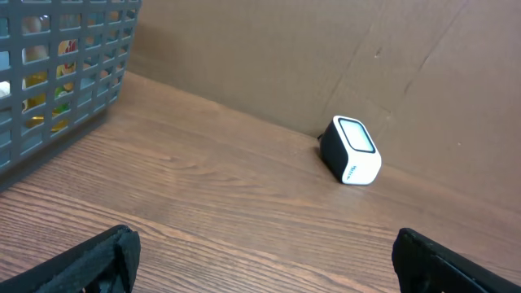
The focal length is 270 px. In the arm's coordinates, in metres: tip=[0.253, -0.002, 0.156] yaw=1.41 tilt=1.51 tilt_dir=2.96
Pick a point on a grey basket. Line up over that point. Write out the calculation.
Grey basket: pixel (56, 73)
Spot straight below the gripper: below the picture
Gap right in the picture ≈ -0.178 m
Gap up in the picture ≈ 0.174 m
Picture right, in the arm's axes = (cos(yaw), sin(yaw)) = (cos(1.41), sin(1.41)) = (0.160, 0.987)
Picture up, in the arm's axes = (-sin(yaw), cos(yaw)) = (-0.987, 0.160)
Move = gap right × picture right + gap up × picture up = -0.178 × (0.160, 0.987) + 0.174 × (-0.987, 0.160) = (-0.200, -0.148) m
Target = tip + move = (0.253, -0.002) + (-0.200, -0.148) = (0.053, -0.150) m
Length of the move = √((-0.200)² + (-0.148)²) = 0.249 m
Already lined up (within 0.02 m)? 0.249 ≥ 0.02, so no
